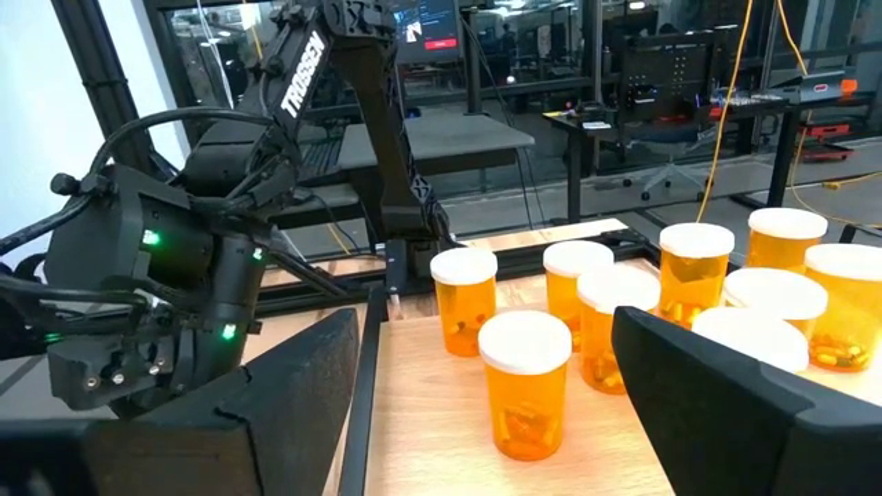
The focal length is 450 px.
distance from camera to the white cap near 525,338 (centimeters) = 22.1
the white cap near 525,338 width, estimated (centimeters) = 4.5
